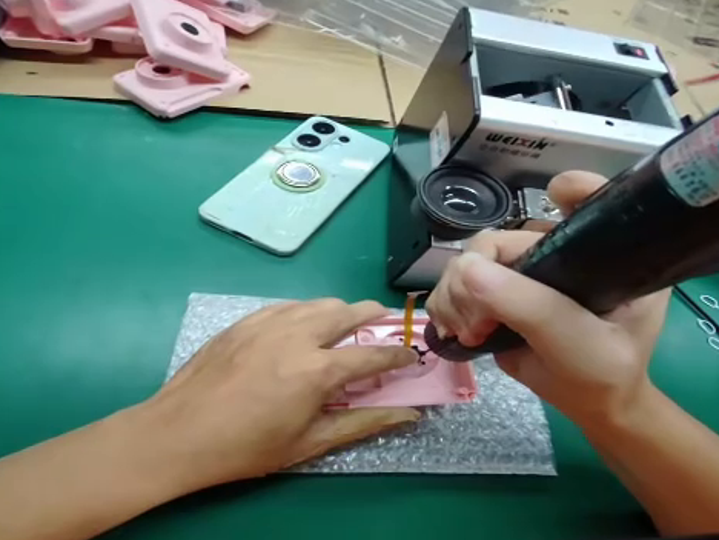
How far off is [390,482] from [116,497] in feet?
0.445

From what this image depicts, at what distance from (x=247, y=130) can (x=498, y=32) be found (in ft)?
0.664

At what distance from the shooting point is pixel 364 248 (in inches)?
13.53

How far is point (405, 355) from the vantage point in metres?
0.271

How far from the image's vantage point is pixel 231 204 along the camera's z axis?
1.075ft

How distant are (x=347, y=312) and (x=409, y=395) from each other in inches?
2.86

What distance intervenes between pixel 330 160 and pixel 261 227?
9.7 cm

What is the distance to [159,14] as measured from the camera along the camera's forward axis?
33.0 cm

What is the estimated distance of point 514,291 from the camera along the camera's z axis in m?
0.149

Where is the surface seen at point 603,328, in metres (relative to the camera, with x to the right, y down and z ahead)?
(0.076, 0.024, 0.154)

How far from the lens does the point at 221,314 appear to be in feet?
0.948

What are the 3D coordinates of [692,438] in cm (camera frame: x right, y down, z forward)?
(13.5, 9.1, 20.4)

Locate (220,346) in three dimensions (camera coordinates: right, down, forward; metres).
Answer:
(-0.070, 0.051, 0.240)

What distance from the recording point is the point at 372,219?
357mm

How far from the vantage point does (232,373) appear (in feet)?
0.719

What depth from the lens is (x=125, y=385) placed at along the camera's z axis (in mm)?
259
